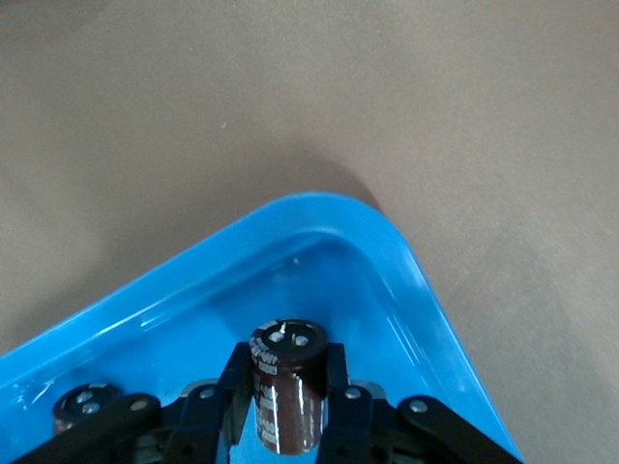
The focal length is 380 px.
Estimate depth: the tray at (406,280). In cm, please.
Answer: Its depth is about 13.2 centimeters.
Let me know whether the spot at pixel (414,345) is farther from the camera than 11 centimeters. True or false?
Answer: True
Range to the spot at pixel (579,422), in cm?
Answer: Roughly 15.8 centimeters from the viewpoint.
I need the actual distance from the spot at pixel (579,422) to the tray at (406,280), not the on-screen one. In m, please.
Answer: Estimated: 0.106 meters.
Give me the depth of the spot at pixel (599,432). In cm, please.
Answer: About 15.8 centimeters.
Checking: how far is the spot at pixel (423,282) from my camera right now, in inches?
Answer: 5.1 inches or so.
